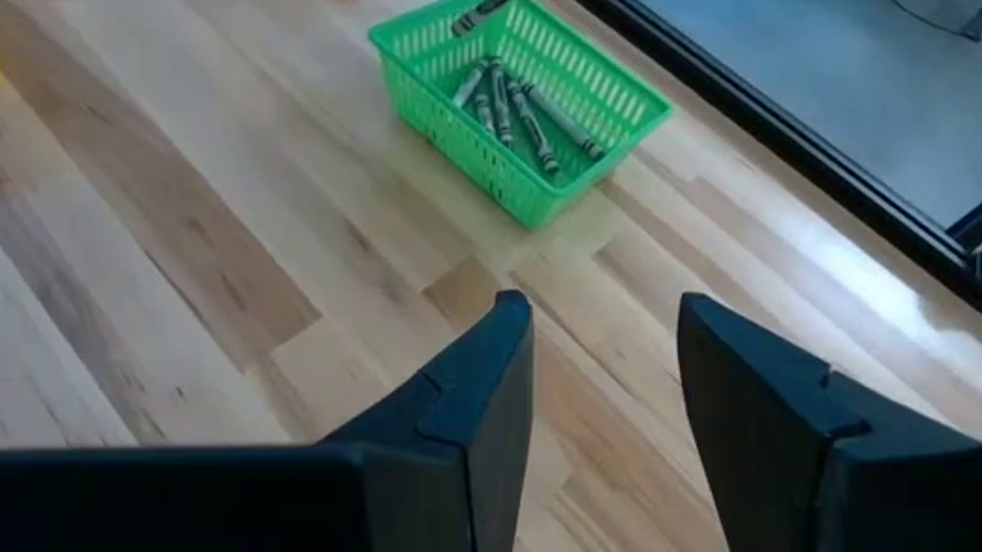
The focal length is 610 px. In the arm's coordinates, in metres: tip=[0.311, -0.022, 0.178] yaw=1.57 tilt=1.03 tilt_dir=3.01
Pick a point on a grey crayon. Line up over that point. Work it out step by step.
Grey crayon: pixel (573, 130)
Spot straight below the gripper: (492, 527)
Gap right in the image ~ 0.038 m
Gap up in the image ~ 0.238 m
Image right, in the arm's axes = (cos(yaw), sin(yaw)) = (cos(1.57), sin(1.57)) = (0.001, 1.000)
Image up, in the arm's axes = (-sin(yaw), cos(yaw)) = (-1.000, 0.001)
Move = gap right * image right + gap up * image up = 0.038 * (0.001, 1.000) + 0.238 * (-1.000, 0.001) = (-0.238, 0.038) m
Target = tip + move = (0.311, -0.022) + (-0.238, 0.038) = (0.073, 0.016) m
Length of the move = sqrt((-0.238)**2 + 0.038**2) = 0.241 m
Already lined up (within 0.02 m)? 0.241 >= 0.02, so no
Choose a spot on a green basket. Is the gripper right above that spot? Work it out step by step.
Green basket: pixel (611, 102)
Spot straight below the gripper: (492, 527)
Gap right in the image ~ 0.057 m
Gap up in the image ~ 0.243 m
Image right, in the arm's axes = (cos(yaw), sin(yaw)) = (cos(1.57), sin(1.57)) = (0.001, 1.000)
Image up, in the arm's axes = (-sin(yaw), cos(yaw)) = (-1.000, 0.001)
Move = gap right * image right + gap up * image up = 0.057 * (0.001, 1.000) + 0.243 * (-1.000, 0.001) = (-0.243, 0.057) m
Target = tip + move = (0.311, -0.022) + (-0.243, 0.057) = (0.068, 0.035) m
Length of the move = sqrt((-0.243)**2 + 0.057**2) = 0.250 m
Lined up (within 0.02 m)? 0.250 >= 0.02, so no
